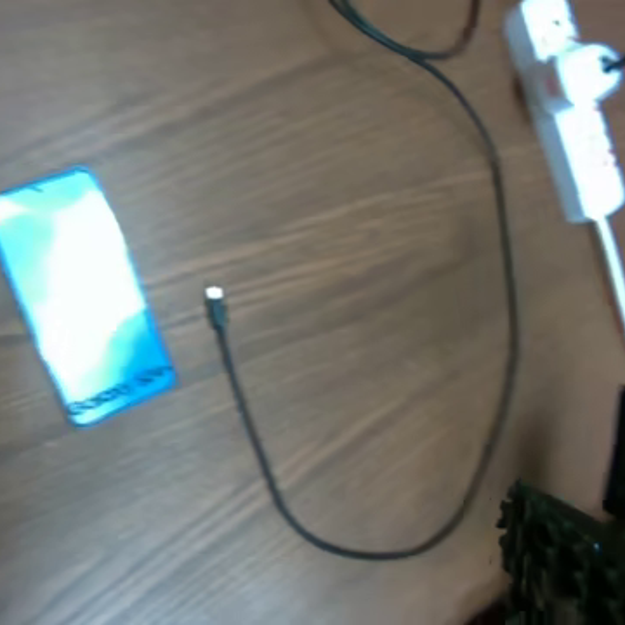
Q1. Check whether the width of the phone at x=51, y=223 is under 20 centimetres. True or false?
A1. true

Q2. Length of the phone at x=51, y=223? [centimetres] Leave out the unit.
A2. 15.7

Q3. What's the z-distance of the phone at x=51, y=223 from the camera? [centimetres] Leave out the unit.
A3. 36.3

